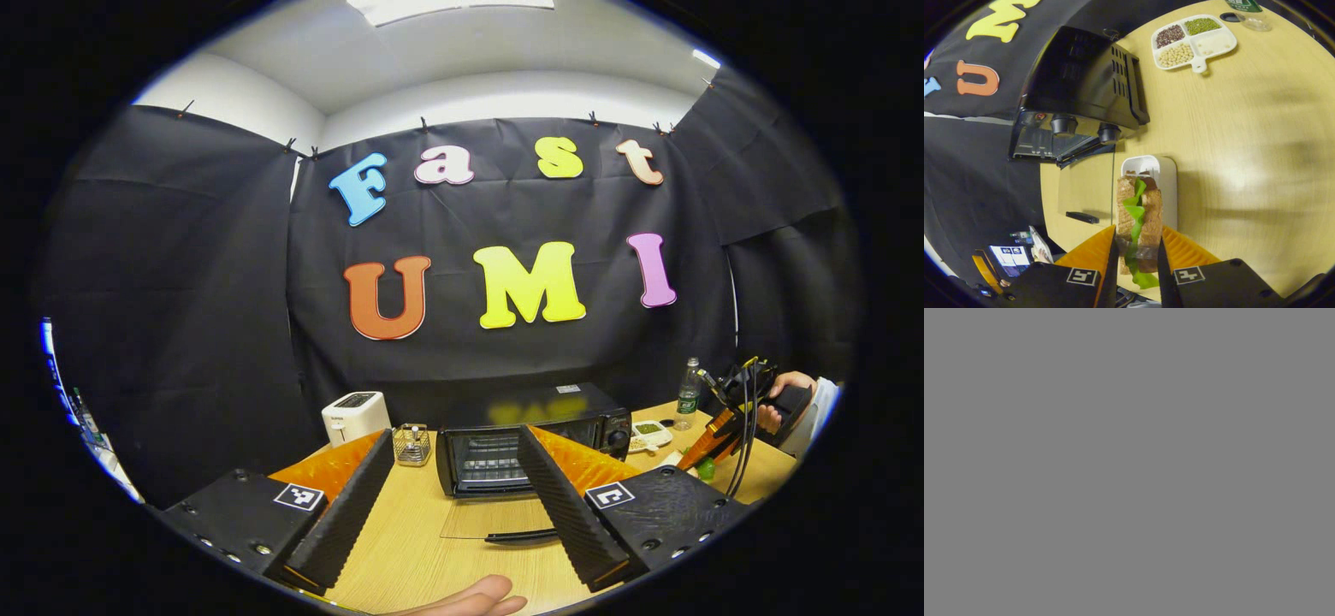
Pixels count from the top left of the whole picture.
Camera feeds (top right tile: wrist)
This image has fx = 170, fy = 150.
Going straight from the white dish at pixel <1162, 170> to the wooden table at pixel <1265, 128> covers 0.15 m.
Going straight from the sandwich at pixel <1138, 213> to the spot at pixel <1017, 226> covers 1.40 m.
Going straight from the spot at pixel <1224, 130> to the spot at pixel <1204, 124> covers 0.03 m.
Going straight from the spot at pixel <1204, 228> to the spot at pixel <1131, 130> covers 0.20 m.
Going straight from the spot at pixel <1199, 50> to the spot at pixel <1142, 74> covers 0.14 m.
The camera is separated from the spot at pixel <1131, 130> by 0.25 m.
